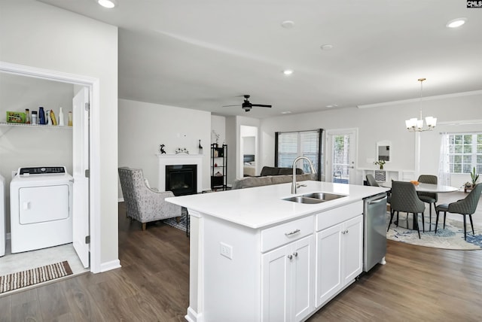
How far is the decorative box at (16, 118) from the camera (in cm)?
359.0
